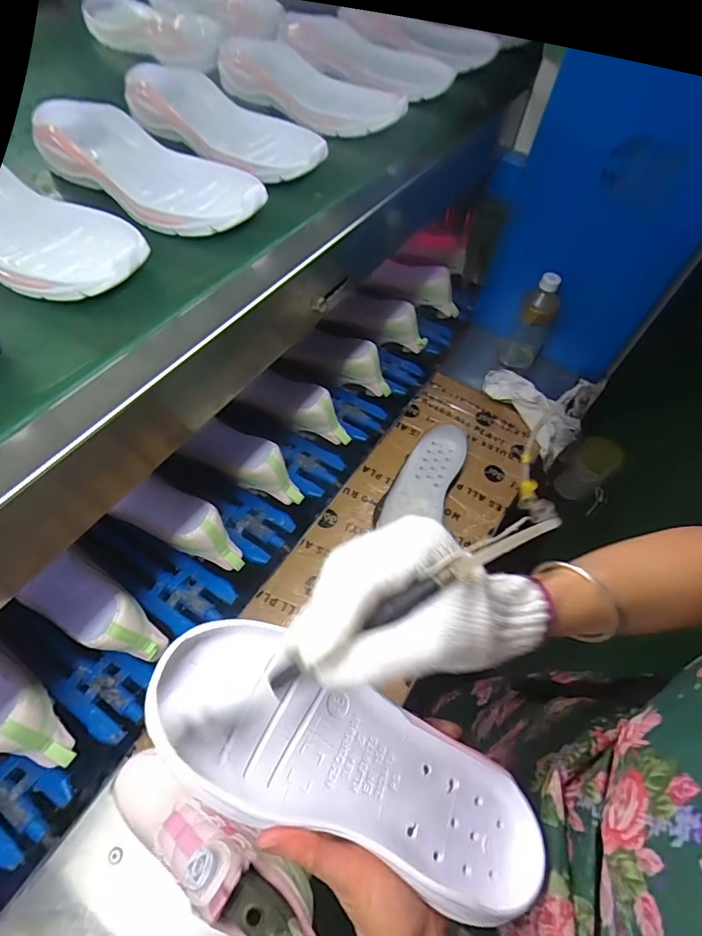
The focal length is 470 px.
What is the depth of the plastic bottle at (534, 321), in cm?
79.2
